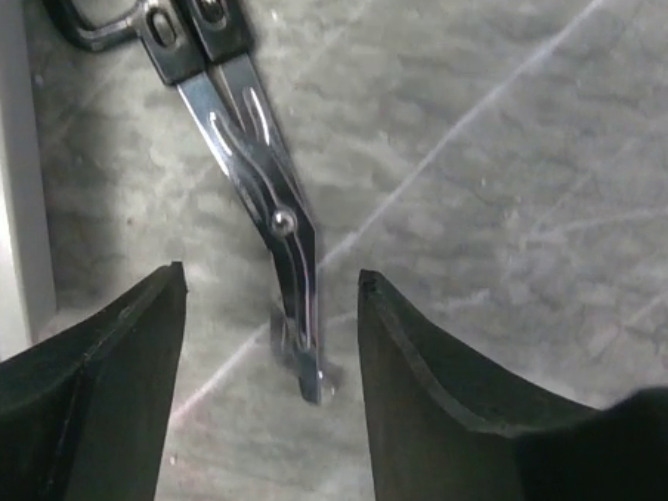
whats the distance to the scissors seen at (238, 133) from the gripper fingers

Around 4.2 centimeters, I'd say.

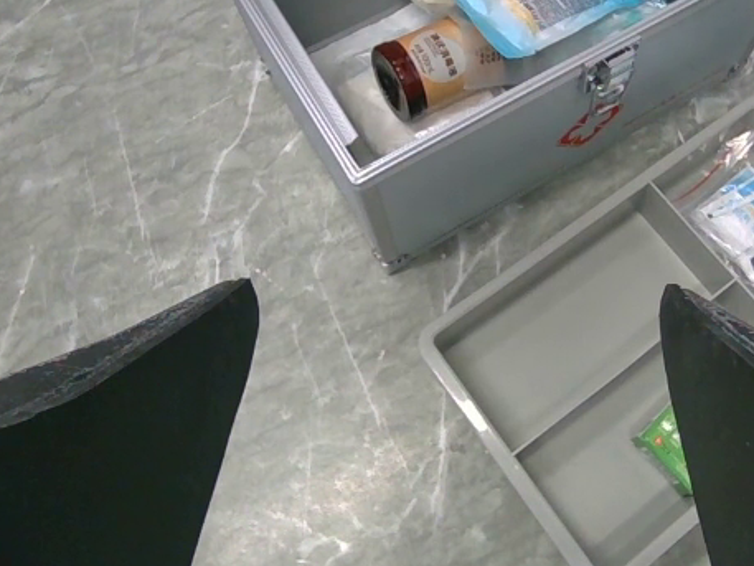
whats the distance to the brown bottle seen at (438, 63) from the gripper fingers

Around 24.5 centimeters, I'd say.

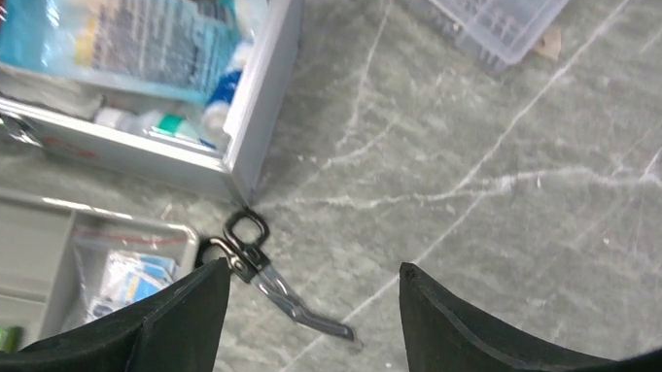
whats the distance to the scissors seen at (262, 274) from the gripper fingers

Around 18.8 centimeters, I'd say.

